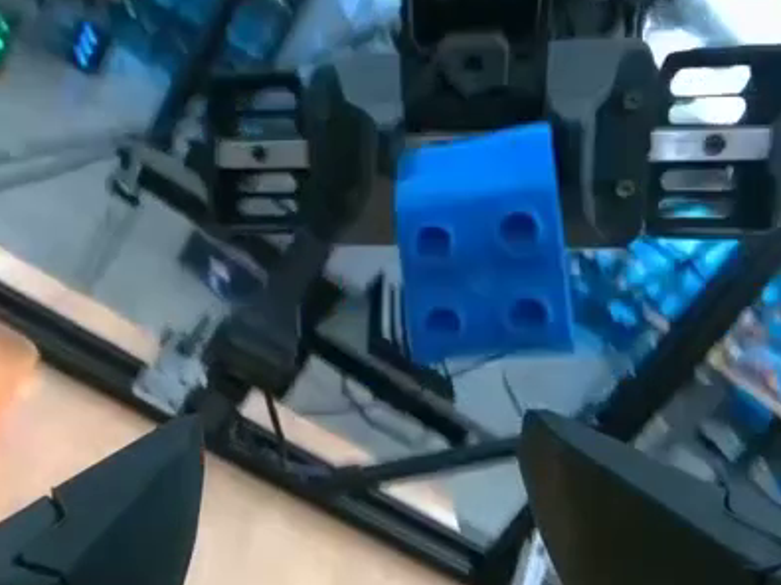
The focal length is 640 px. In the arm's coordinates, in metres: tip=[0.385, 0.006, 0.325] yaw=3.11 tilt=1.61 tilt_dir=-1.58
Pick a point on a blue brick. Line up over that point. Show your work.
Blue brick: pixel (483, 236)
Going straight down, the gripper lands: below the image
Error right in the image ≈ 0.005 m
Error up in the image ≈ 0.021 m
Image right, in the arm's axes = (cos(yaw), sin(yaw)) = (cos(3.11), sin(3.11)) = (-1.000, 0.032)
Image up, in the arm's axes = (-sin(yaw), cos(yaw)) = (-0.032, -1.000)
Move = error right · image right + error up · image up = 0.005 · (-1.000, 0.032) + 0.021 · (-0.032, -1.000) = (-0.006, -0.021) m
New position = tip + move = (0.385, 0.006) + (-0.006, -0.021) = (0.379, -0.015) m
Length of the move = √((-0.006)² + (-0.021)²) = 0.022 m
Lined up before moving (within 0.02 m)? 0.022 ≥ 0.02, so no
